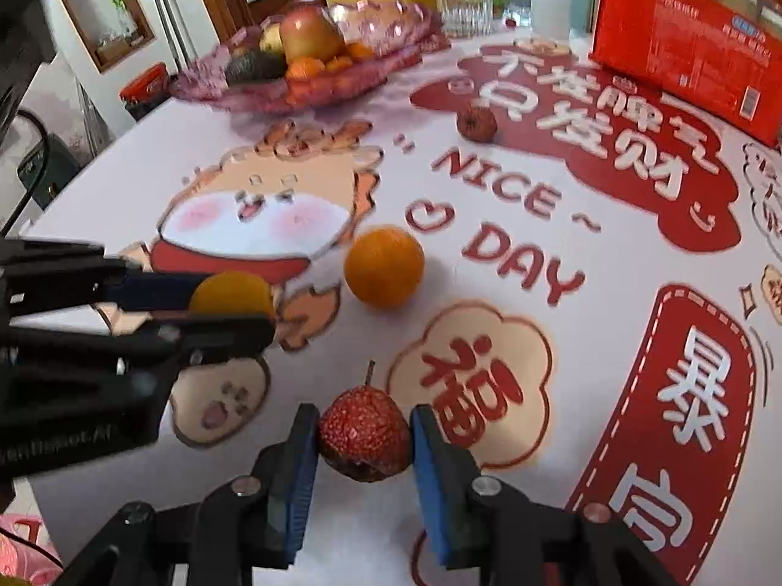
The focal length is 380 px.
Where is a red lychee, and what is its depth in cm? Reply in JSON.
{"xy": [364, 432], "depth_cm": 10.2}
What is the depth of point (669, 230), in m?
0.193
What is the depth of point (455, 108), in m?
0.291
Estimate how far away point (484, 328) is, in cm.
18.4
